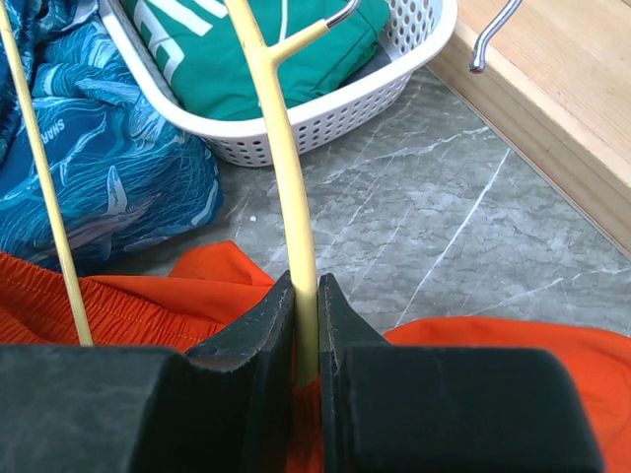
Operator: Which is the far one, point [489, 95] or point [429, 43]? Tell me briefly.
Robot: That's point [489, 95].
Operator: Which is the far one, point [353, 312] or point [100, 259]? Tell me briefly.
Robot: That's point [100, 259].
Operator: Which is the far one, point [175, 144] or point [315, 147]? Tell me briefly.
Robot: That's point [315, 147].
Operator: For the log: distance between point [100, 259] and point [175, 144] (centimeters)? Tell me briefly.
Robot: roughly 9.8 cm
